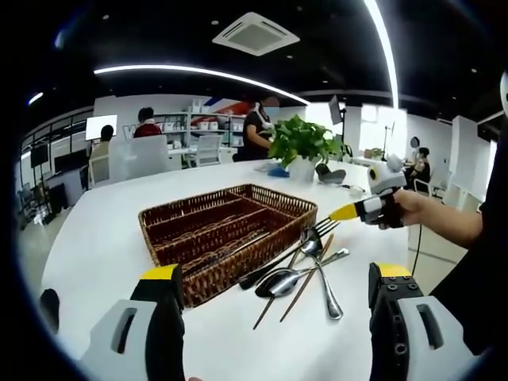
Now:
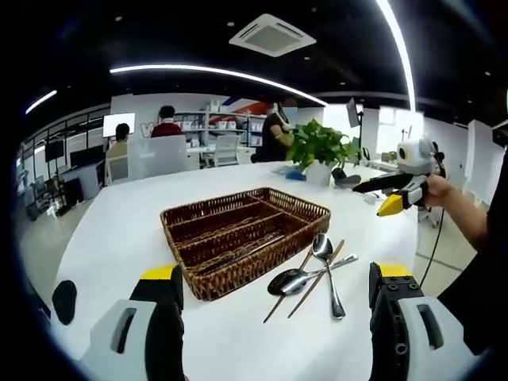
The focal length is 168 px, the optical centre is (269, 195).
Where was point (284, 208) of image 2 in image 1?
[268, 204]
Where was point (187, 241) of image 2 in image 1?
[166, 242]
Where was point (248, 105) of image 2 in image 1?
[229, 106]
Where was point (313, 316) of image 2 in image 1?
[308, 317]
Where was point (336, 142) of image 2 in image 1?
[319, 137]
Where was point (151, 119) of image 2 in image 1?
[133, 121]
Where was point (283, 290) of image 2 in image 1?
[272, 291]
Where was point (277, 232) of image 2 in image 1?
[261, 229]
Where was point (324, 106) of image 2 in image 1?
[306, 105]
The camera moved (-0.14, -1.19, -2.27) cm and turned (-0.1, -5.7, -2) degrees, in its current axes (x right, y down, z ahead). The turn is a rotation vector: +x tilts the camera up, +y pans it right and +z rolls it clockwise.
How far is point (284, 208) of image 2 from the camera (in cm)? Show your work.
Same point in image 1: (268, 204)
Lens distortion: small
With the camera's turn undone = (268, 204) rotated by (0.1, 5.7, 2) degrees = (284, 204)
Parallax in y = 204 - 208 = -4 px, too small to triangulate
Estimated depth: about 51.2 cm
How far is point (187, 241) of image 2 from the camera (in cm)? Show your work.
Same point in image 1: (166, 242)
Lens distortion: too large to triangulate
Estimated depth: about 31.7 cm
